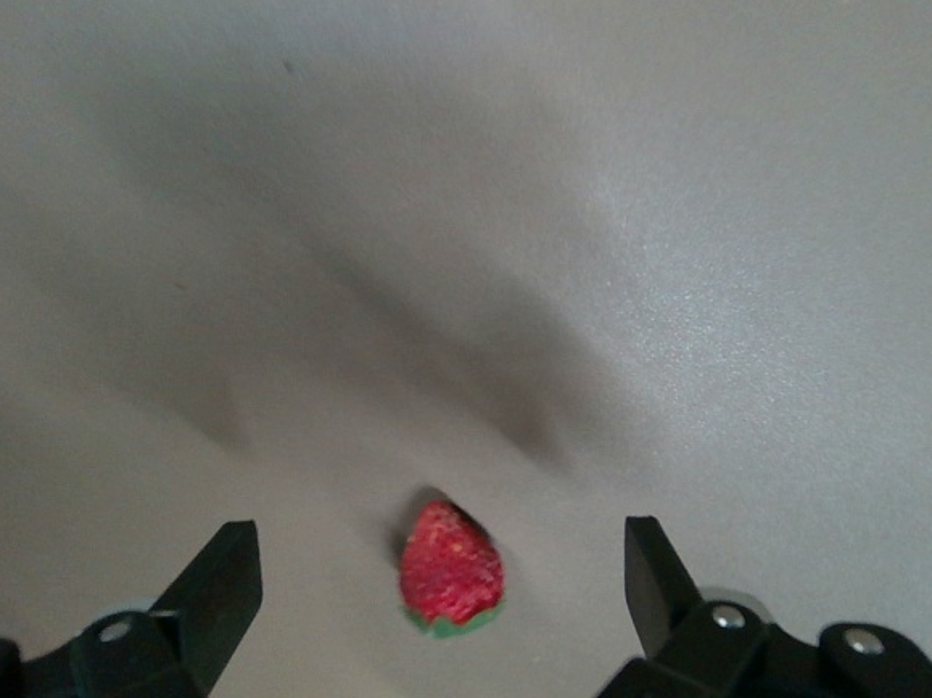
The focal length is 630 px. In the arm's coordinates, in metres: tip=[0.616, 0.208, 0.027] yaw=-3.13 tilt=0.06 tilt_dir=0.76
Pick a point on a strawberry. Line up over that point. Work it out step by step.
Strawberry: pixel (451, 565)
Where the gripper would land: (454, 490)
Offset right in the picture: about 0.000 m
Offset up in the picture: about -0.014 m
Picture right, in the arm's axes = (cos(yaw), sin(yaw)) = (cos(-3.13), sin(-3.13)) = (-1.000, -0.012)
Picture up, in the arm's axes = (-sin(yaw), cos(yaw)) = (0.012, -1.000)
Move = offset right * picture right + offset up * picture up = 0.000 * (-1.000, -0.012) + (-0.014) * (0.012, -1.000) = (0.000, 0.014) m
Goal = tip + move = (0.616, 0.208) + (0.000, 0.014) = (0.616, 0.222) m
Distance to move = sqrt(0.000^2 + 0.014^2) = 0.014 m
Lined up before moving (within 0.02 m)? 0.014 < 0.02, so yes
